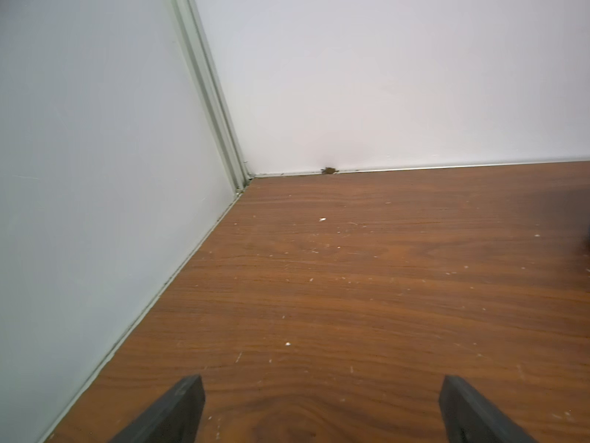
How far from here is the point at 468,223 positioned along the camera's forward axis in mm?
279

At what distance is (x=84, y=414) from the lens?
0.660 ft

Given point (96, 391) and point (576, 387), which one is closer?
point (576, 387)

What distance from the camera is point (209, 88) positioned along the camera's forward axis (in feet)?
1.482

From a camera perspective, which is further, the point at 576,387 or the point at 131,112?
the point at 131,112

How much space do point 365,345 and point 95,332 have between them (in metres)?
0.270

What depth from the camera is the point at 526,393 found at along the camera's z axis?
0.463ft

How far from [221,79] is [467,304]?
0.495 meters

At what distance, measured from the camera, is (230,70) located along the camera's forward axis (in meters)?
0.462

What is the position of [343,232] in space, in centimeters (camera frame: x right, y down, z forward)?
(6.3, 1.4, 31.1)

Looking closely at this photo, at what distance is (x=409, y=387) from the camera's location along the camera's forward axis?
6.29 inches

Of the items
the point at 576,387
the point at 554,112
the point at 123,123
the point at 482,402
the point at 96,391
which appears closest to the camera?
the point at 482,402

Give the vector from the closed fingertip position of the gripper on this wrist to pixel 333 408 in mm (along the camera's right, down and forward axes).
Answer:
(18, 63, 70)

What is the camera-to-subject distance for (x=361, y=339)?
0.641 feet

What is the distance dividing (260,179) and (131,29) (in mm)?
245

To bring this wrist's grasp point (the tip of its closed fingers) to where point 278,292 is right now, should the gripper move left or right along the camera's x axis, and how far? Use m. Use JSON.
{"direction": "left", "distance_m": 0.024}

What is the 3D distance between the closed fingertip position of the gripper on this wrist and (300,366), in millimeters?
111

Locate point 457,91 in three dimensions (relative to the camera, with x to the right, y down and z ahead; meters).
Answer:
(0.250, -0.186, 0.374)

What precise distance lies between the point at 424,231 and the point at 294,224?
0.547 ft

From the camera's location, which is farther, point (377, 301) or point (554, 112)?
point (554, 112)

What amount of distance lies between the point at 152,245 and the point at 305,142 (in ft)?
1.007

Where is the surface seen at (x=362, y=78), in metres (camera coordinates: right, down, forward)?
(0.111, -0.213, 0.406)

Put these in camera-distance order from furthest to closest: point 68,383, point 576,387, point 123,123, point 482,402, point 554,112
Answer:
point 554,112 → point 123,123 → point 68,383 → point 576,387 → point 482,402

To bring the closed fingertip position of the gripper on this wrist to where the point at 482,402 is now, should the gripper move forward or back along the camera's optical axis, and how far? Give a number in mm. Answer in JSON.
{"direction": "back", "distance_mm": 22}

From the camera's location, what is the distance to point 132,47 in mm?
338

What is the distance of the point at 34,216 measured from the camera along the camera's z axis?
0.767 ft

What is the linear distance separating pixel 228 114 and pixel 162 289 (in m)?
0.324
